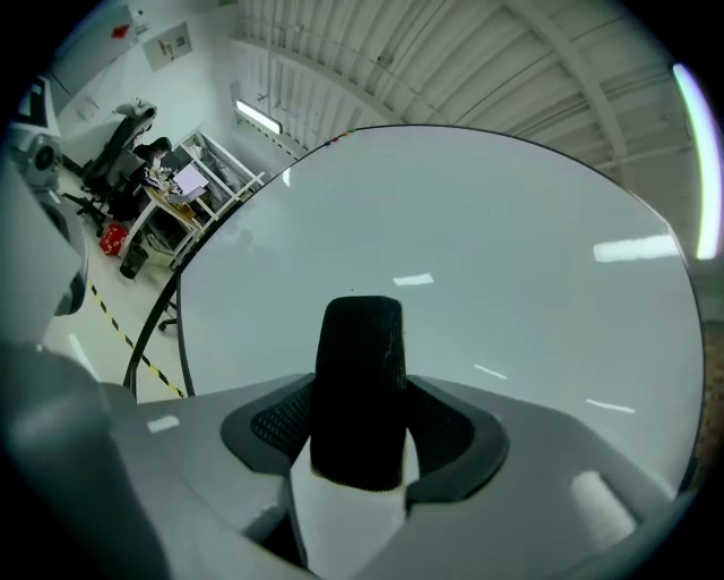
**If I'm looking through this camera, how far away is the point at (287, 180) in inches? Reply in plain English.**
The point at (287, 180) has a depth from the camera of 17.1 inches.

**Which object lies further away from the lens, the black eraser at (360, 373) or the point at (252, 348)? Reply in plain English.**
In this photo, of the black eraser at (360, 373) and the point at (252, 348), the more distant one is the point at (252, 348).

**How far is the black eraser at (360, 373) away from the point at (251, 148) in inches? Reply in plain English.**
Measured point to point, the black eraser at (360, 373) and the point at (251, 148) are 174.4 inches apart.

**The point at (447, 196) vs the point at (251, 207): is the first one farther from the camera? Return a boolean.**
False

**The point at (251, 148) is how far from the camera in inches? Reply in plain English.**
The depth of the point at (251, 148) is 100.1 inches.

